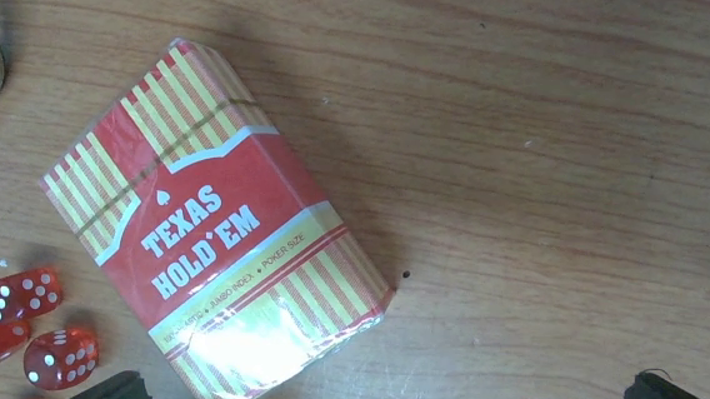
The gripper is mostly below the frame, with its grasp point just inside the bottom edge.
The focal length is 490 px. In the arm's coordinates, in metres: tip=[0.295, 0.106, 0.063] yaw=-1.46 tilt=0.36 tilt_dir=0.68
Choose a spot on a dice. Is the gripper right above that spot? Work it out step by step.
Dice: pixel (55, 357)
Where the gripper would land: (423, 311)
Offset right in the picture ≈ -0.119 m
Offset up in the picture ≈ -0.020 m
Picture right, in the arm's axes = (cos(yaw), sin(yaw)) = (cos(-1.46), sin(-1.46)) = (0.111, -0.994)
Picture up, in the arm's axes = (-sin(yaw), cos(yaw)) = (0.994, 0.111)
Move = offset right · picture right + offset up · picture up = -0.119 · (0.111, -0.994) + (-0.020) · (0.994, 0.111) = (-0.033, 0.116) m
Target = tip + move = (0.295, 0.106) + (-0.033, 0.116) = (0.262, 0.222) m
Length of the move = √((-0.033)² + 0.116²) = 0.121 m
Lined up (within 0.02 m)? 0.121 ≥ 0.02, so no
